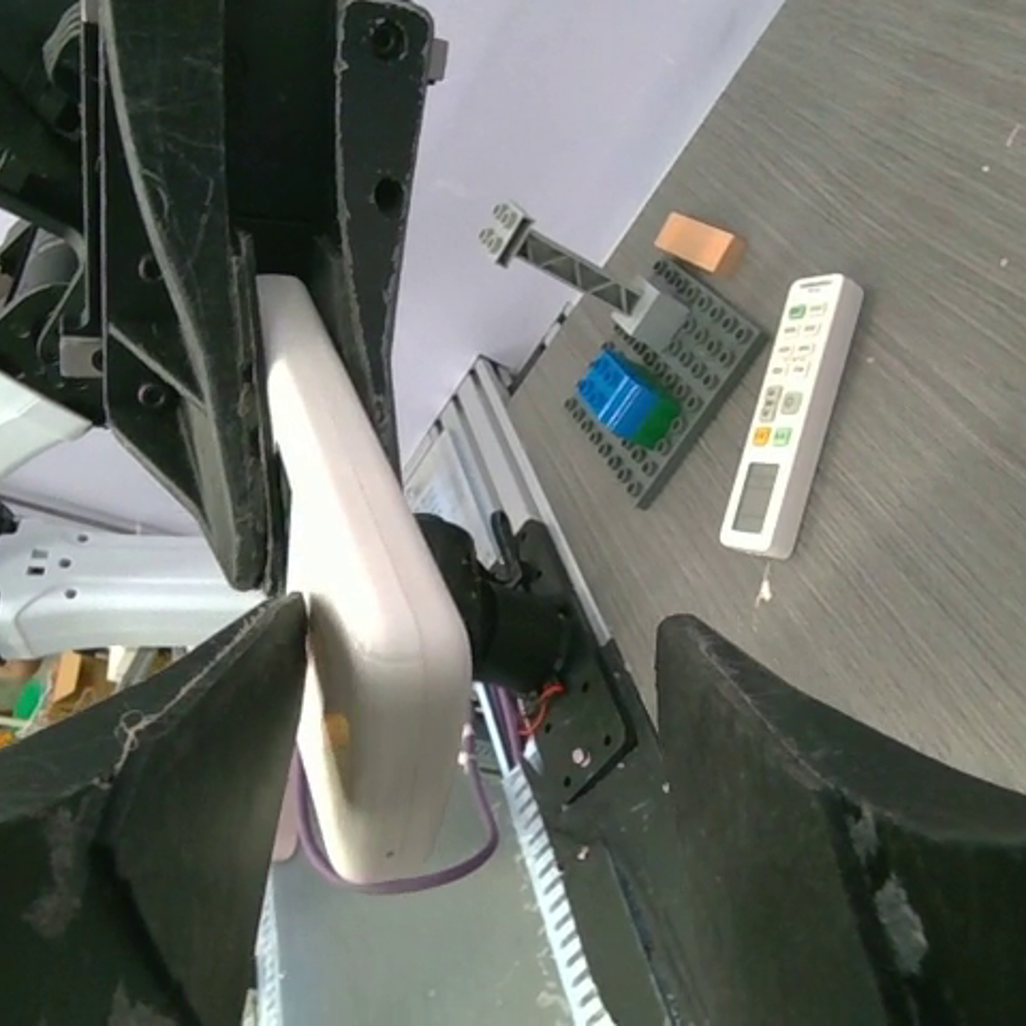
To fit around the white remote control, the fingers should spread 3.6 cm.
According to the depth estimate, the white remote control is 46.4 cm from the camera.
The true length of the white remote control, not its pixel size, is 14.8 cm.
